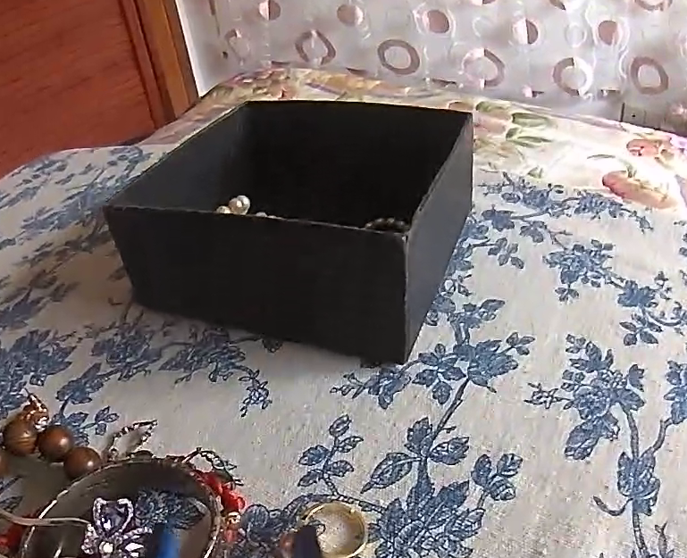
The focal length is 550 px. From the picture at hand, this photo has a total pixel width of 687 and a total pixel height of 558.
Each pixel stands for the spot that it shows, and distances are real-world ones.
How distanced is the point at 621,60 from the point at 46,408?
82.15 inches

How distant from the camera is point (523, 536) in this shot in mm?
146

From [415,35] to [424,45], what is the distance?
0.169ft

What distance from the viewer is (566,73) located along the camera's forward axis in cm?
182.1

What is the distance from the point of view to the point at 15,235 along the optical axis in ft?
1.09

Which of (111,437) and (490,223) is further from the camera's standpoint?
(490,223)

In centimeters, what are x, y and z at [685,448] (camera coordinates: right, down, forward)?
(12.8, 5.1, 16.6)

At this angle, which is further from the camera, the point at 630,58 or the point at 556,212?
the point at 630,58

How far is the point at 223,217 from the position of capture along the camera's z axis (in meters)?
0.19

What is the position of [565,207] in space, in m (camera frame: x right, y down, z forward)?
(0.129, -0.046, 0.301)

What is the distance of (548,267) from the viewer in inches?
9.97

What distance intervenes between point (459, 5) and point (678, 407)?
6.481 feet

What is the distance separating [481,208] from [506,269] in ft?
0.19

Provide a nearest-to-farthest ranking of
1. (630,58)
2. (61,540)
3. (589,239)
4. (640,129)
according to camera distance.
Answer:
(61,540) → (589,239) → (640,129) → (630,58)

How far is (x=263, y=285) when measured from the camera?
0.20m

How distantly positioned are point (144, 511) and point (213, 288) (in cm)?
9.4

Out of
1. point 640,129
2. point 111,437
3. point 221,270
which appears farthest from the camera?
point 640,129

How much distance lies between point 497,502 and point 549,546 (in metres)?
0.02

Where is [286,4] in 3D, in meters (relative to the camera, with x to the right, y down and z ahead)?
(-0.170, -1.117, 2.021)

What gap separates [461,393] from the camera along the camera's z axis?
0.19 m

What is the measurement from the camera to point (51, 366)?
0.716 feet

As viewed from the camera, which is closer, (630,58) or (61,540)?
(61,540)

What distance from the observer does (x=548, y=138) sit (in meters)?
1.13
